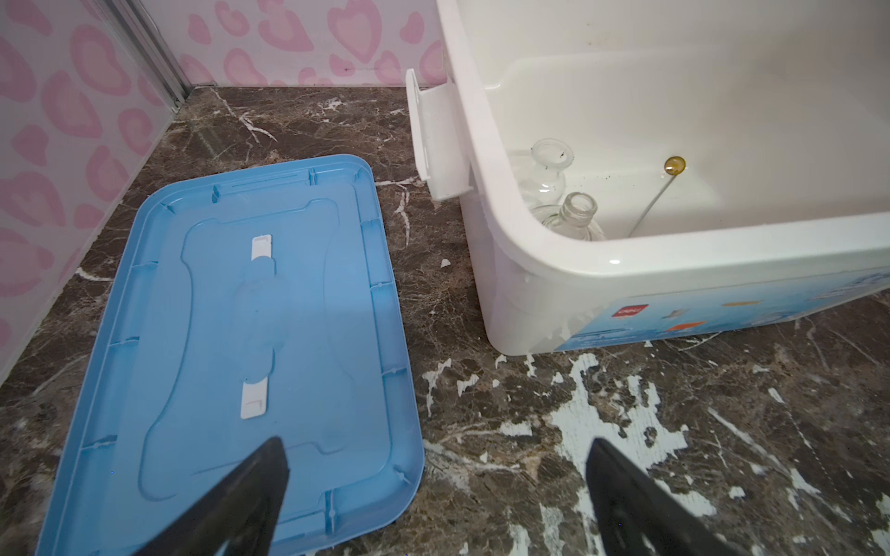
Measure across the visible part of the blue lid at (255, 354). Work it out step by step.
True span: about 25.6 cm
Opposite edges: (92, 355), (407, 354)
Apparent span = sqrt((407 - 92)^2 + (355 - 354)^2) = 315 px
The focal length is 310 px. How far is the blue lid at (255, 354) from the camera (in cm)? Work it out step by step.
Depth = focal length * true span / apparent span = 310 * 25.6 / 315 = 25.2 cm
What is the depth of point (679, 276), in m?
0.106
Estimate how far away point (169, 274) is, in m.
0.301
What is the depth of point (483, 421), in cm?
24.0
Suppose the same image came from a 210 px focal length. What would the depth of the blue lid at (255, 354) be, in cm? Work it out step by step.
Depth = focal length * true span / apparent span = 210 * 25.6 / 315 = 17.1 cm
